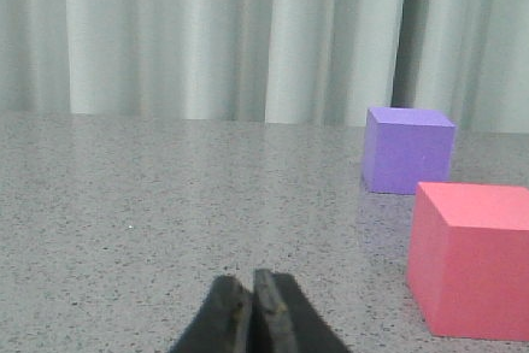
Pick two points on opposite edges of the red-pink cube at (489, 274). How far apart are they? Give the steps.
Real size ≈ 8.2 cm
Edge pixels: (485, 337), (497, 186)
Size in the image = sqrt((497 - 485)^2 + (337 - 186)^2) = 151 px
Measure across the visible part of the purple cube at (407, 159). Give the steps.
Real size ≈ 7.3 cm
Edge pixels: (405, 193), (411, 108)
Size in the image = sqrt((411 - 405)^2 + (193 - 108)^2) = 85 px
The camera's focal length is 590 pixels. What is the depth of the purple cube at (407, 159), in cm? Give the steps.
Depth = focal length * real size / size in the image = 590 * 7.3 / 85 = 50.7 cm
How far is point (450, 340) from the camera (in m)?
0.293
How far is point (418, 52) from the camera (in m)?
0.699
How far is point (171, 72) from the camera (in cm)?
71.8
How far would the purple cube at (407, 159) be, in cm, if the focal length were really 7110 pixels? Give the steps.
Depth = focal length * real size / size in the image = 7110 * 7.3 / 85 = 610.6 cm
